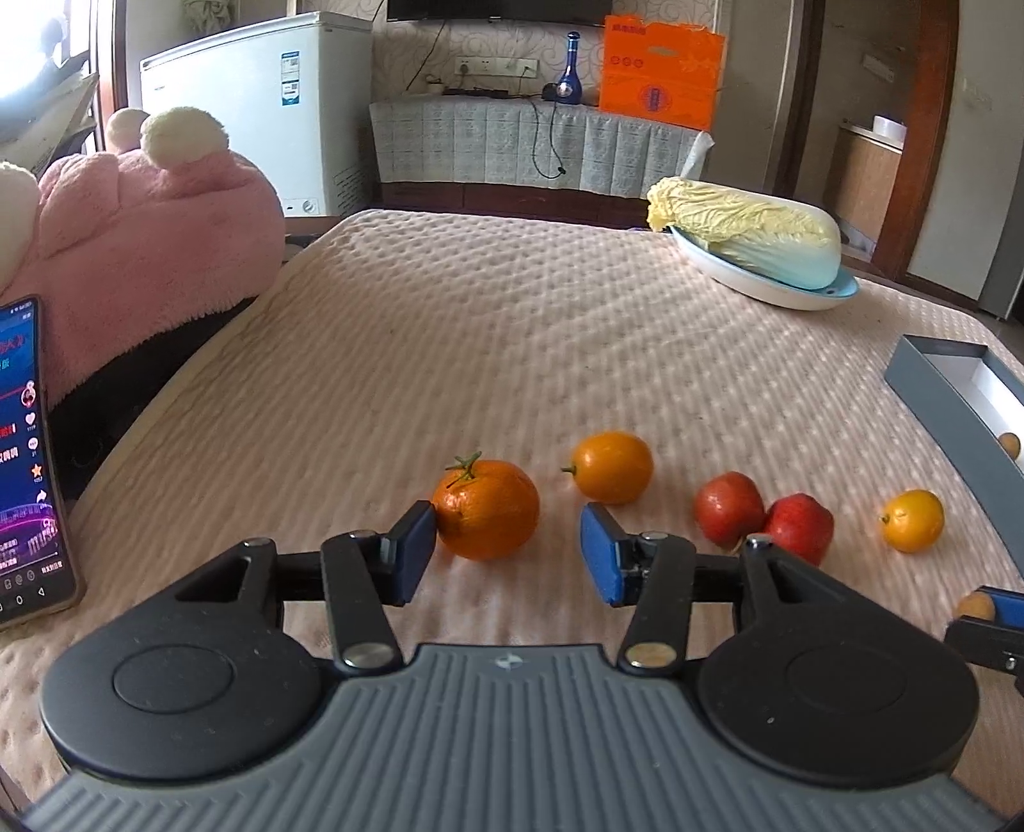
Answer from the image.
In the frame, is the pink plush toy at (148, 256) to the right or to the left of the stemmed tangerine at (487, 509)?
left
Direction in the image for moving the stemmed tangerine at (487, 509) to the pink plush toy at (148, 256)? Answer up or down.
up
Considering only the image's vertical axis, to reach the pink plush toy at (148, 256), which way does the small yellow-orange citrus at (912, 520) need to move?
up
